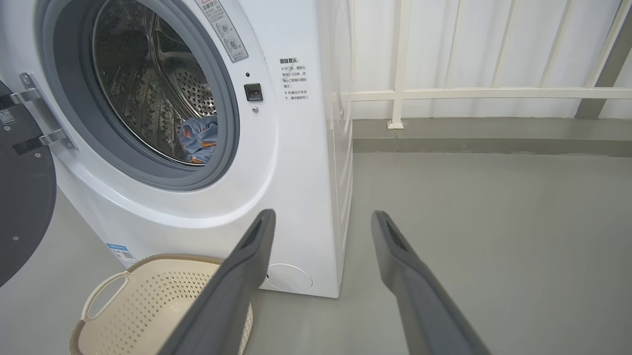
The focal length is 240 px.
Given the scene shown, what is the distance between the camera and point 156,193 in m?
0.466

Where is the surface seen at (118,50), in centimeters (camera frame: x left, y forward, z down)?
(47.5, 55.5, -30.7)

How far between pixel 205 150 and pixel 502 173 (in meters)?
0.981

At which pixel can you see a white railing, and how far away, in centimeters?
[469, 93], 101.6 centimeters

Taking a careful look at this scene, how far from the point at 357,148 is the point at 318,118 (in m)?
0.820

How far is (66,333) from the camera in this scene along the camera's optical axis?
530 millimetres

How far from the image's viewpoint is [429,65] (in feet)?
3.315

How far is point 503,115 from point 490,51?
341 mm

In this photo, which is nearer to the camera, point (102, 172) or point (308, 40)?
point (308, 40)

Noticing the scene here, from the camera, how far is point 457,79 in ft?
3.345

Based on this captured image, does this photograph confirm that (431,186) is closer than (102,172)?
No

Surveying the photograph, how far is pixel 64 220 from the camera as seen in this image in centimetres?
91.3

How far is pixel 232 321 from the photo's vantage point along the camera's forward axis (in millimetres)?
61

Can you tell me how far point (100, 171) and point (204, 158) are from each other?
7.66 inches

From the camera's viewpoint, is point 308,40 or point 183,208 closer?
point 308,40

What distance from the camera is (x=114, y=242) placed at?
1.835 ft

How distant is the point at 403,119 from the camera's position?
121.9 cm

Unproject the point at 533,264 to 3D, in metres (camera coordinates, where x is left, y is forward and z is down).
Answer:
(-0.509, 0.550, 0.203)
